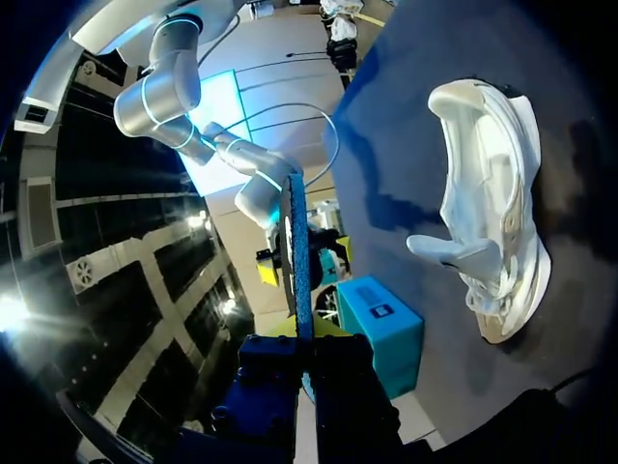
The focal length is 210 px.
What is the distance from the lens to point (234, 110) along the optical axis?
129.8cm

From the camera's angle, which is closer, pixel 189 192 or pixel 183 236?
pixel 183 236

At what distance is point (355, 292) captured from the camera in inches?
25.74

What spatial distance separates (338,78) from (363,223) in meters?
2.042

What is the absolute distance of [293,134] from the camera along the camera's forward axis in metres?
1.972

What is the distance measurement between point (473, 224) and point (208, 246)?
21.532 feet

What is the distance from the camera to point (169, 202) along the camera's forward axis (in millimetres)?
4392

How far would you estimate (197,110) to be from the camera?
118.0 cm

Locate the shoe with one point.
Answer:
(489,213)

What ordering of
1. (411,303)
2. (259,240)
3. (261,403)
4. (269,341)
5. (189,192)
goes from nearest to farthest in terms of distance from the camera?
1. (261,403)
2. (269,341)
3. (411,303)
4. (259,240)
5. (189,192)

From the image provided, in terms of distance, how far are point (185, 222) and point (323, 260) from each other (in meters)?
4.708

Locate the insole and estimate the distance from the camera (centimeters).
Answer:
[296, 233], 8.8 centimeters

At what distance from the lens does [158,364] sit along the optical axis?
264.6 cm

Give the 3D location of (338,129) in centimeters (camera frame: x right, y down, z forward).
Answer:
(11.9, -41.0, 69.7)

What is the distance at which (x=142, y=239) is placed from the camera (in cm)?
328.3

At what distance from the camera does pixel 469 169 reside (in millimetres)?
153

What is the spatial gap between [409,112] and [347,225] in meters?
0.687

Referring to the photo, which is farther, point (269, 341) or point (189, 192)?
point (189, 192)

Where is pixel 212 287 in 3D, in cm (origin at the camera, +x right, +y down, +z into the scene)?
(-287.0, 154.6, 562.2)
